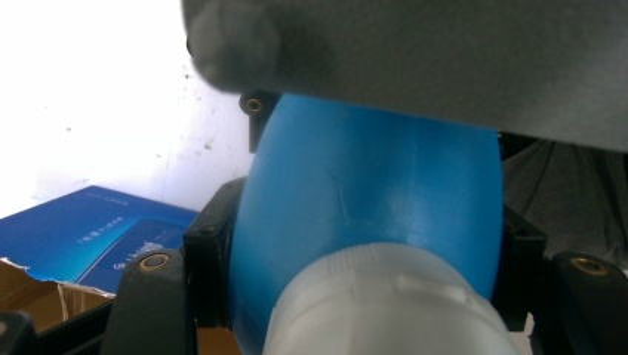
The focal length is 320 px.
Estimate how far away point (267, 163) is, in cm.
7.7
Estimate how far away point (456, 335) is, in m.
0.046
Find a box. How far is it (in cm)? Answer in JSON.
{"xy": [70, 240], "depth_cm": 26.5}
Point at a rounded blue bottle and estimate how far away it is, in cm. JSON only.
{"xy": [368, 175], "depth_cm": 6.9}
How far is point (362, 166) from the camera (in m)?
0.069
